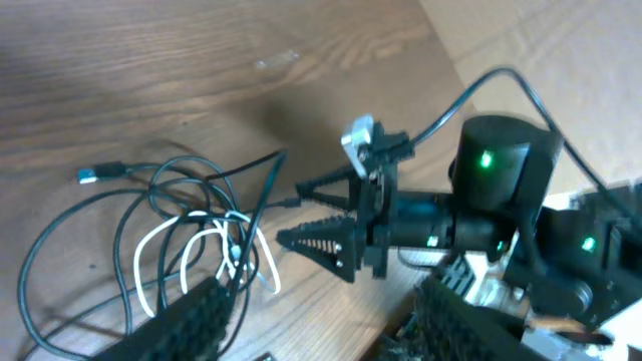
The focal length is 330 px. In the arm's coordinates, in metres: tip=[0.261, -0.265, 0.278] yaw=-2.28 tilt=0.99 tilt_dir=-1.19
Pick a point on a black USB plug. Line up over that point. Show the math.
Black USB plug: pixel (110, 170)
Spot straight below the gripper: (150, 303)
Gap right in the picture ≈ -0.060 m
Gap up in the picture ≈ 0.122 m
Picture right, in the arm's axes = (cos(yaw), sin(yaw)) = (cos(-2.28), sin(-2.28)) = (-0.651, -0.759)
Picture up, in the arm's axes = (-sin(yaw), cos(yaw)) = (0.759, -0.651)
Move = gap right · picture right + gap up · picture up = -0.060 · (-0.651, -0.759) + 0.122 · (0.759, -0.651) = (0.132, -0.034) m
Target = tip + move = (0.261, -0.265) + (0.132, -0.034) = (0.393, -0.299) m
Distance to move = √(0.132² + (-0.034)²) = 0.136 m
Lined up to begin with (within 0.02 m)? 0.136 ≥ 0.02, so no
